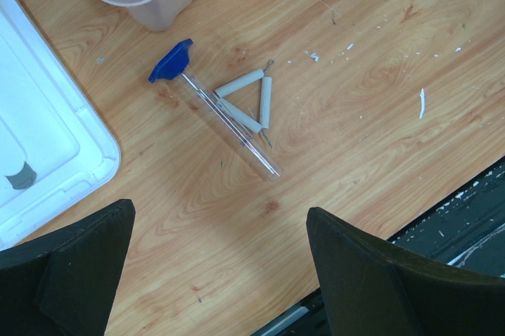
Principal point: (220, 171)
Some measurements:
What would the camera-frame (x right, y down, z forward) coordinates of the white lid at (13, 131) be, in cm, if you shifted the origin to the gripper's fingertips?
(-22.2, -6.2, 17.3)
